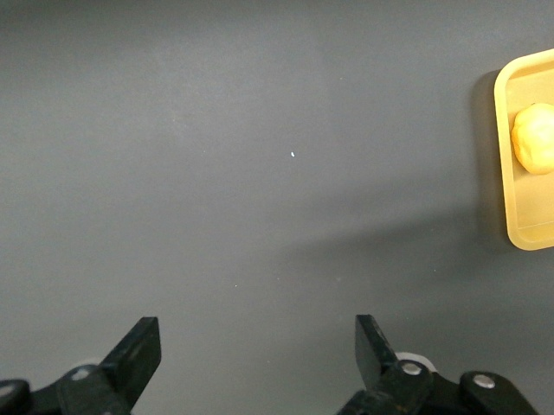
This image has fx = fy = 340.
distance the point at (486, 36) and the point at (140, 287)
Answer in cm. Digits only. 61.2
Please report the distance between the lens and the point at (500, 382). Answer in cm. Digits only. 9.5
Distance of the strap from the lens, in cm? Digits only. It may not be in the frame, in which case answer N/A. N/A
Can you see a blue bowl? no
